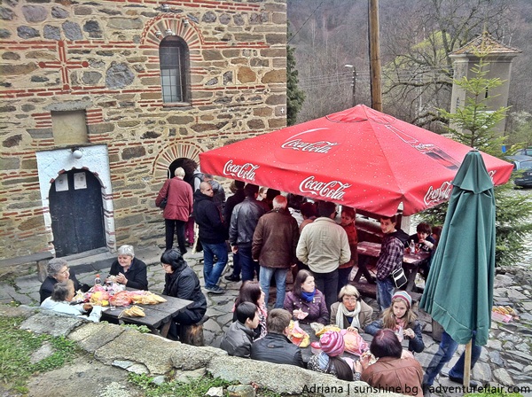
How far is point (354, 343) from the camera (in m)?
4.617
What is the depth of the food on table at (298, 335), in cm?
479.7
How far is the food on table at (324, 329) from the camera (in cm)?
494.5
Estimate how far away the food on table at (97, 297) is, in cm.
532.4
